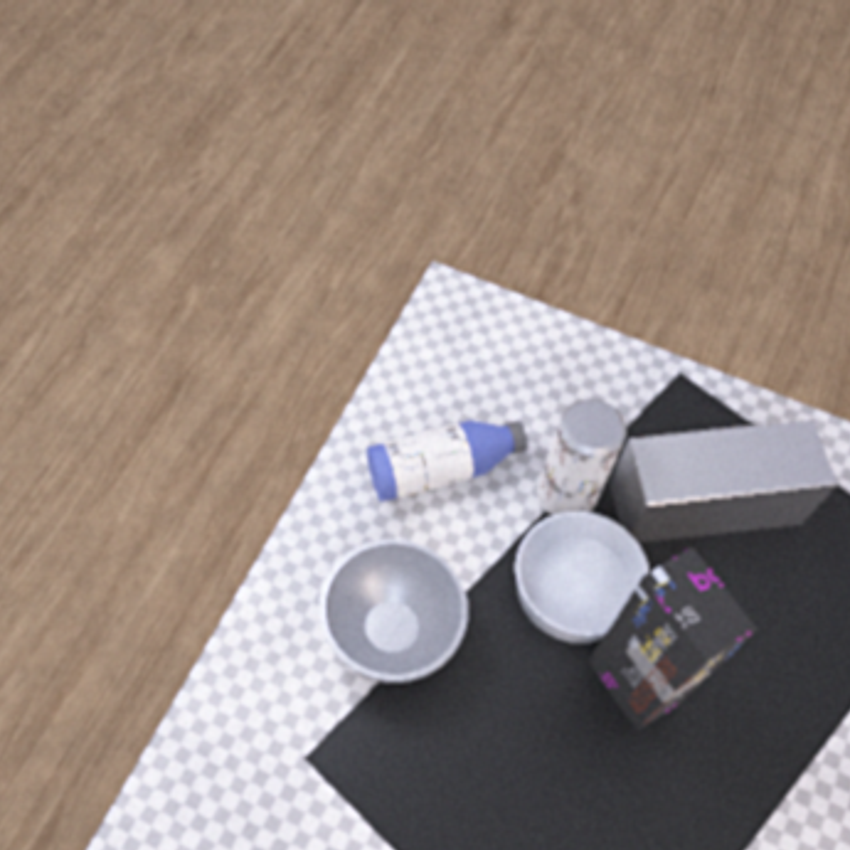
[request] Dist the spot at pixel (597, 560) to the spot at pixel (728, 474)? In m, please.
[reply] 0.13 m
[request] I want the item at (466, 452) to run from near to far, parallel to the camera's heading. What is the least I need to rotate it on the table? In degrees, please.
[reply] 67 degrees
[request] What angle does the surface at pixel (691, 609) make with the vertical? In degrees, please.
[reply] 89 degrees
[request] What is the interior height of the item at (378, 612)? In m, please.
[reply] 0.05 m
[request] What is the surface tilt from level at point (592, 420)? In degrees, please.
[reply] 0 degrees
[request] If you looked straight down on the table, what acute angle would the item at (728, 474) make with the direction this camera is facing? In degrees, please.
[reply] 76 degrees
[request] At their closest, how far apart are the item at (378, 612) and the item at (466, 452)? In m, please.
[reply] 0.05 m
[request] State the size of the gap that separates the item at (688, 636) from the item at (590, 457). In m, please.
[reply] 0.11 m
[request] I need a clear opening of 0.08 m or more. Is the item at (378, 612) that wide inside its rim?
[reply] yes
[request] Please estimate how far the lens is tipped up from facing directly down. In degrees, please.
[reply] 30 degrees
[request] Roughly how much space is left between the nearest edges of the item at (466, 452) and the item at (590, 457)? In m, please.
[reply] 0.02 m
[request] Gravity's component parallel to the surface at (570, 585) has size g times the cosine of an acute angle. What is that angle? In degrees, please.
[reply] 90 degrees
